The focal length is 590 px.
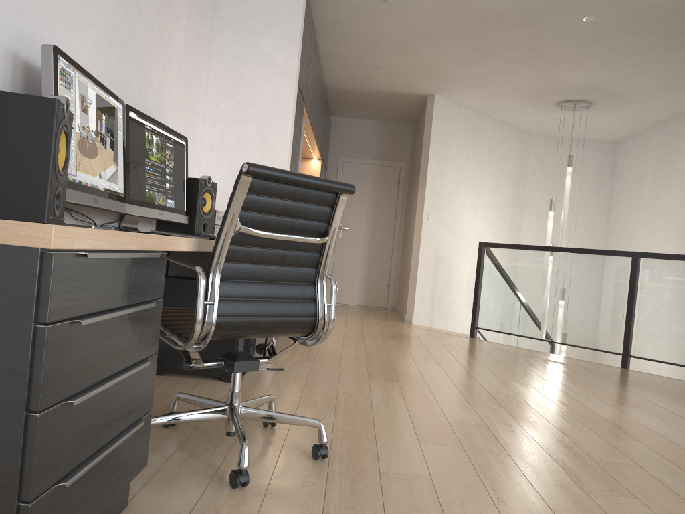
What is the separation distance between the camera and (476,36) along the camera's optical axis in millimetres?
5068

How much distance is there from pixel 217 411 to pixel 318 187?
0.86 m

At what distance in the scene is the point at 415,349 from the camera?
16.3 feet

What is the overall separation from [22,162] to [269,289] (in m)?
0.83

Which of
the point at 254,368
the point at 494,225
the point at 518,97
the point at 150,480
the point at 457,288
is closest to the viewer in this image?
the point at 150,480

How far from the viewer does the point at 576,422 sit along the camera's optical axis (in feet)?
9.96

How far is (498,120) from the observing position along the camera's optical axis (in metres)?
7.90

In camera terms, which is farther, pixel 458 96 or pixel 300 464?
pixel 458 96

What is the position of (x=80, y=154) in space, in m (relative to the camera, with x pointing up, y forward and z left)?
(0.34, 1.96, 0.87)

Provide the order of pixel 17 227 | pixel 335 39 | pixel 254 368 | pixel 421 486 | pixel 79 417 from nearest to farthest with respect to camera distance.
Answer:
pixel 17 227 → pixel 79 417 → pixel 421 486 → pixel 254 368 → pixel 335 39

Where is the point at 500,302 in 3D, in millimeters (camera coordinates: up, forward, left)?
(-455, 5975, -1587)

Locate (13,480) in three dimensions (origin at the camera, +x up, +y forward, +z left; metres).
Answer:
(-0.38, 1.01, 0.56)

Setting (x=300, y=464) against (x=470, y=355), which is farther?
(x=470, y=355)

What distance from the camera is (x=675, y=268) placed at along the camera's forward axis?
4.84m

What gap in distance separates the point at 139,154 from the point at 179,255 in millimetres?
907

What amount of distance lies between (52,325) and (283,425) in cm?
160

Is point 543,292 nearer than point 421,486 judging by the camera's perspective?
No

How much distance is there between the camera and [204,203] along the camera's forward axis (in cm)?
329

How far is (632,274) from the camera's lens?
16.6 ft

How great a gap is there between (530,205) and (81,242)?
319 inches

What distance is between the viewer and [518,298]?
230 inches

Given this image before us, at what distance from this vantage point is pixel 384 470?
6.87ft

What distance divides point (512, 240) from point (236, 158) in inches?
212
